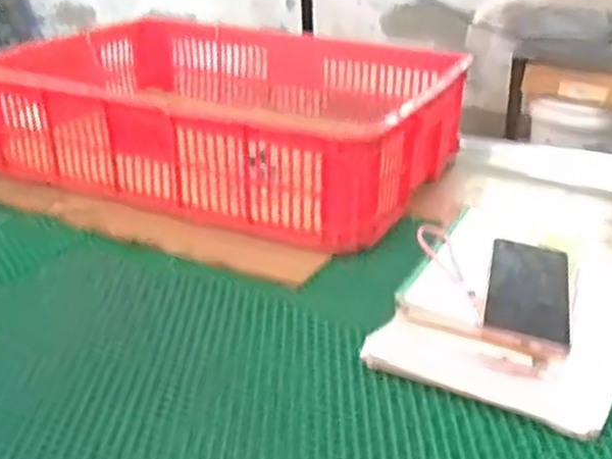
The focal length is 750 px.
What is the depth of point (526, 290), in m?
0.699
